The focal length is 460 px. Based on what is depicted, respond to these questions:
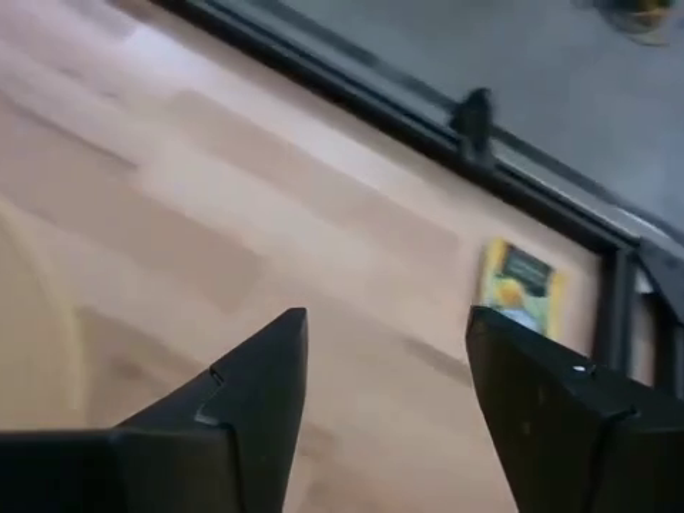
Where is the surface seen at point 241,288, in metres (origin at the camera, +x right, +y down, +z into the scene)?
(-0.059, 0.019, 0.274)

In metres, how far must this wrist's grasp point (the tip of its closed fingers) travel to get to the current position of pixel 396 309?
0.19

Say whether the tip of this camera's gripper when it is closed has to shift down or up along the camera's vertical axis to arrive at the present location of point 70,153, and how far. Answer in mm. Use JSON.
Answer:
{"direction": "up", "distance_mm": 80}

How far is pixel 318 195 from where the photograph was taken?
317mm

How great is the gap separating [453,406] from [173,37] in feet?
1.04

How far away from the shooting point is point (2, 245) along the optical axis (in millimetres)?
244

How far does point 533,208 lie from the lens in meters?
0.36

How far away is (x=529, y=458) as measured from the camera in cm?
7.9

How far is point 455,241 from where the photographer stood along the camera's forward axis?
1.096ft

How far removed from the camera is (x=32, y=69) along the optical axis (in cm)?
29.4

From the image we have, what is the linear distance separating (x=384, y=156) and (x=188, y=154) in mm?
139

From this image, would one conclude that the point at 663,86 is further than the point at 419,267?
Yes

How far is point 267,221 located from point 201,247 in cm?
4.4

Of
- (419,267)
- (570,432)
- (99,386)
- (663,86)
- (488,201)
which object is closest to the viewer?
(570,432)

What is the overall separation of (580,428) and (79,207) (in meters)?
0.28

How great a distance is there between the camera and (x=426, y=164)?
35.8cm

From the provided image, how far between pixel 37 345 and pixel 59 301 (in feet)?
0.08

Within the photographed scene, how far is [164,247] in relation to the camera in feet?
0.89

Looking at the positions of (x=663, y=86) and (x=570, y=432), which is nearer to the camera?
(x=570, y=432)

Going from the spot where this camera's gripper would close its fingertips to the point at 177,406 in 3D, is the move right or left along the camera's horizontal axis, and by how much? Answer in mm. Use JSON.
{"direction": "left", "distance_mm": 35}

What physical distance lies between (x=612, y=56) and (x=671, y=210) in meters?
0.67

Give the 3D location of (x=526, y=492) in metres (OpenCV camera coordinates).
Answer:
(0.032, 0.041, 0.080)

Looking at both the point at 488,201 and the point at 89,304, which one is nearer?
the point at 89,304

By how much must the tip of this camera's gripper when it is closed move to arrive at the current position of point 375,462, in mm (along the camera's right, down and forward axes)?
(5, 94, 145)

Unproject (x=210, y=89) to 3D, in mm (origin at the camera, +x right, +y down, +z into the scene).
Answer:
(-92, -118, 328)

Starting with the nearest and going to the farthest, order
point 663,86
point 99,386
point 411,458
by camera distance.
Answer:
point 99,386 < point 411,458 < point 663,86

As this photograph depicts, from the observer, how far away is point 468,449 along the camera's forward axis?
272 millimetres
